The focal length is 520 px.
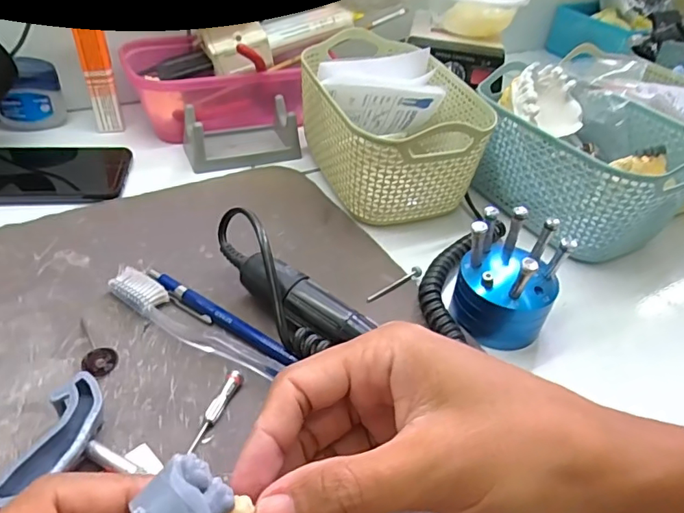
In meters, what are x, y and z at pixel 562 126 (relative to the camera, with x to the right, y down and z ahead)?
(0.183, -0.107, 0.427)

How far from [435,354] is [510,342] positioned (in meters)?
0.146

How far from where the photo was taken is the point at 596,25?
705 mm

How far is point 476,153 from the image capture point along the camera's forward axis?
0.371 m

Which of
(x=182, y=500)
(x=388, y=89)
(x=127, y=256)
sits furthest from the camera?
(x=388, y=89)

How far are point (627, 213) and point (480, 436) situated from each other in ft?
0.828

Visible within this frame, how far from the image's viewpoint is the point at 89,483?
15.4cm

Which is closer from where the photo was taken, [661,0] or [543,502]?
[543,502]

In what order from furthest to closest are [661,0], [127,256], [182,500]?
1. [661,0]
2. [127,256]
3. [182,500]

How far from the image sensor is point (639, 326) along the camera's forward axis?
350 millimetres

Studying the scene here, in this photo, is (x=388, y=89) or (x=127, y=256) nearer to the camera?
(x=127, y=256)

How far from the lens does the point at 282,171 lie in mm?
445

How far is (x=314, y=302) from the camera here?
0.293 m

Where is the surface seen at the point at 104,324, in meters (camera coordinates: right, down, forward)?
(-0.139, 0.040, 0.301)

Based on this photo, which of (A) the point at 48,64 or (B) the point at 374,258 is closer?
(B) the point at 374,258

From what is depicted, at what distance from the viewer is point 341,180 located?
0.400 metres

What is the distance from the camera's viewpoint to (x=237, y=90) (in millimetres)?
470

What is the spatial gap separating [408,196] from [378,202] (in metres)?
0.023

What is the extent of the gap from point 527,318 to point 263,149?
27.4 cm

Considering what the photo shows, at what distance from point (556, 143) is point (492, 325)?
0.459 feet

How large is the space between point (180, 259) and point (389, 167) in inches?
6.13

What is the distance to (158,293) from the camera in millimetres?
311

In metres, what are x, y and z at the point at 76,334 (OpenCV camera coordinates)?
(-0.151, 0.044, 0.294)
